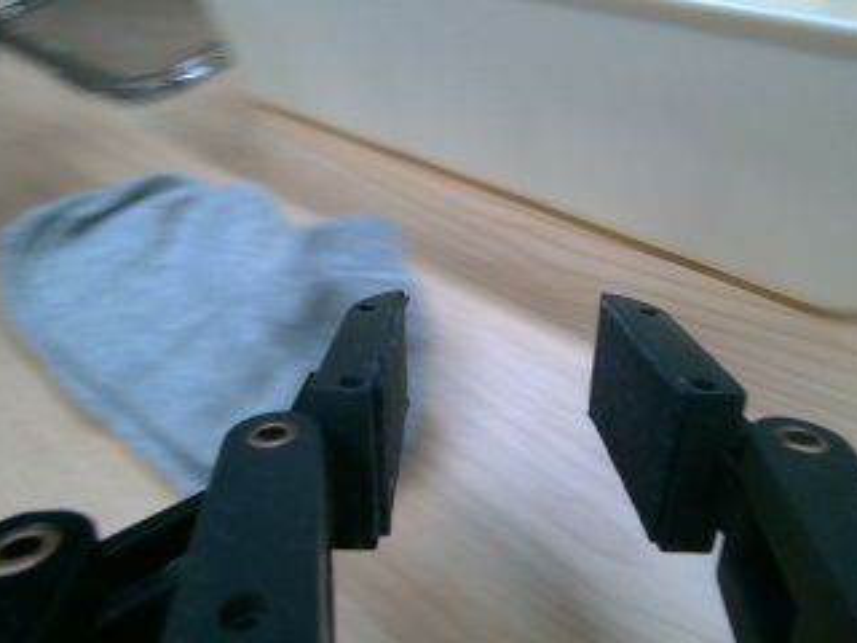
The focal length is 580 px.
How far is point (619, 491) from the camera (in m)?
0.14
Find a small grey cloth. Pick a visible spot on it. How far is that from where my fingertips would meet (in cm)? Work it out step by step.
Where the fingertips would meet: at (500, 355), depth ≈ 11.2 cm
Small grey cloth: at (178, 296), depth ≈ 18.2 cm
Ahead = object depth - fingertip depth = 18.2 - 11.2 = 7.0 cm
Right of the fingertips ≈ -9.5 cm
Down from the fingertips ≈ -1.4 cm
Distance = √(ahead² + right² + down²) = √(7.0² + (-9.5)² + (-1.4)²) = 11.9 cm
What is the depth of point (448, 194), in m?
0.21
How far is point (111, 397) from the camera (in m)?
0.17
